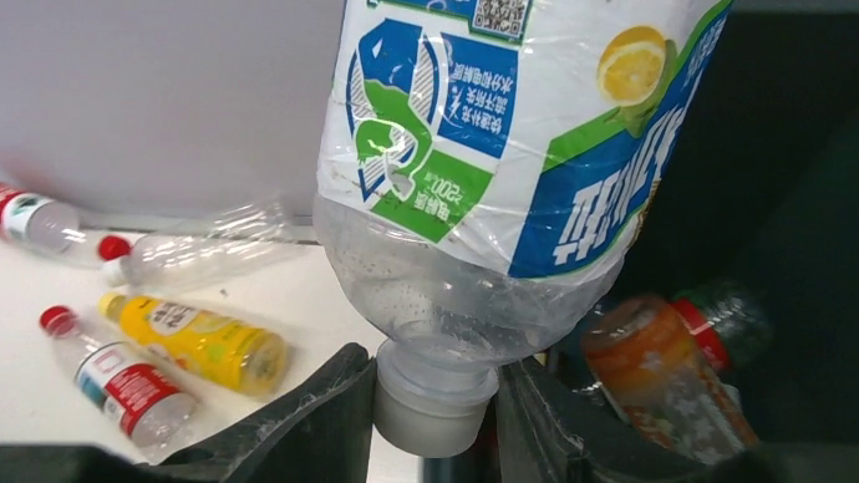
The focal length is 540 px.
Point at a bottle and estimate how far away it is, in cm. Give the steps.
Position in the image: (229, 351)
Edges: (180, 367), (201, 309)
Size in pixels = √((201 − 180)² + (367 − 309)²) = 62 px
Actual size ≈ 5.9 cm
Distance = focal length × actual size / size in pixels = 540 × 5.9 / 62 = 51.4 cm
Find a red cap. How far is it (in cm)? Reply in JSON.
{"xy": [112, 248], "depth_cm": 59.8}
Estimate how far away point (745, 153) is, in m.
0.367
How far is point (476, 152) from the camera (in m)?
0.085
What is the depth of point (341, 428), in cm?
9.6
